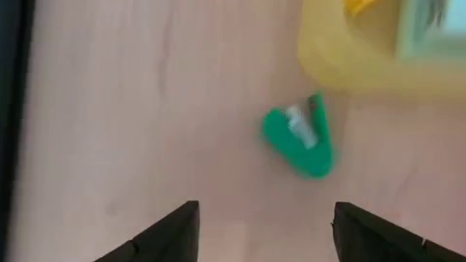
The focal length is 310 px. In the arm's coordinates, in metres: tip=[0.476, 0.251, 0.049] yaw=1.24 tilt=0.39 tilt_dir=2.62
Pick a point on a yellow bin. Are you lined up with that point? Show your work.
Yellow bin: pixel (346, 43)
Where the gripper would land: (250, 199)
Offset right in the picture: about 0.046 m
Offset up in the picture: about 0.075 m
Picture right, in the arm's axes = (cos(yaw), sin(yaw)) = (cos(1.24), sin(1.24)) = (0.325, 0.946)
Picture up, in the arm's axes = (-sin(yaw), cos(yaw)) = (-0.946, 0.325)
Move = offset right * picture right + offset up * picture up = 0.046 * (0.325, 0.946) + 0.075 * (-0.946, 0.325) = (-0.056, 0.068) m
New position = tip + move = (0.476, 0.251) + (-0.056, 0.068) = (0.420, 0.319) m
Distance to move = sqrt((-0.056)^2 + 0.068^2) = 0.088 m
Lined up (within 0.02 m)? 0.088 >= 0.02, so no
